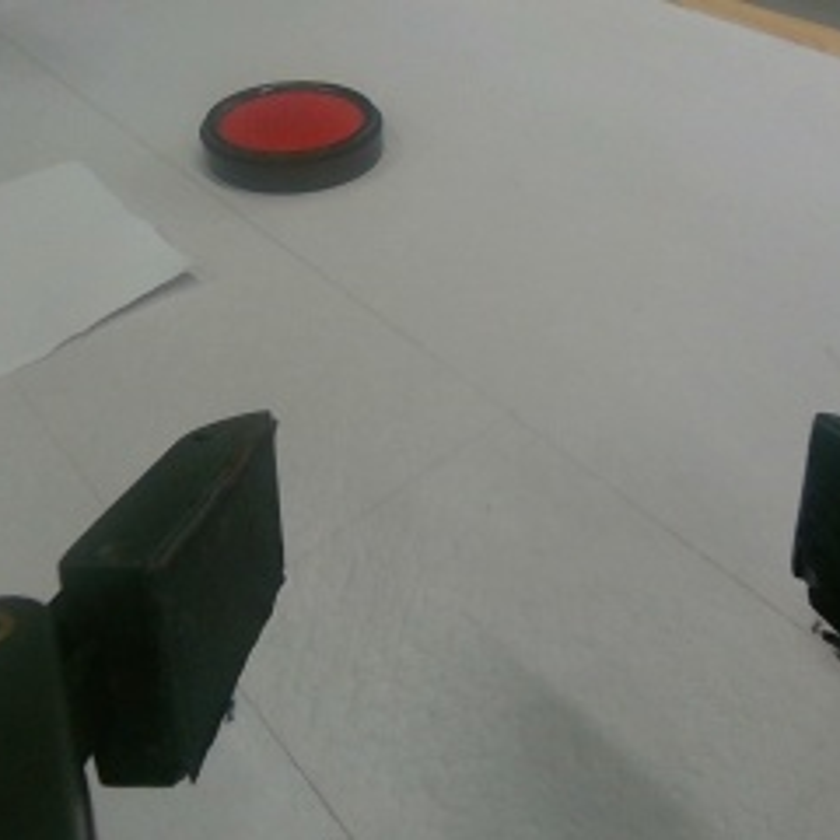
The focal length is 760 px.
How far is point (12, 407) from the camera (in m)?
0.201
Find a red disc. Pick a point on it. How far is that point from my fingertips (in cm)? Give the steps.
Where the fingertips would meet: at (531, 463), depth ≈ 11.2 cm
Red disc: at (288, 120), depth ≈ 29.4 cm
Ahead = object depth − fingertip depth = 29.4 − 11.2 = 18.2 cm
Right of the fingertips ≈ -7.9 cm
Down from the fingertips ≈ -12.2 cm
Total distance = √(ahead² + right² + down²) = √(18.2² + (-7.9)² + (-12.2)²) = 23.3 cm
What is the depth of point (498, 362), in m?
0.216
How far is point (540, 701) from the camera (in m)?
0.147
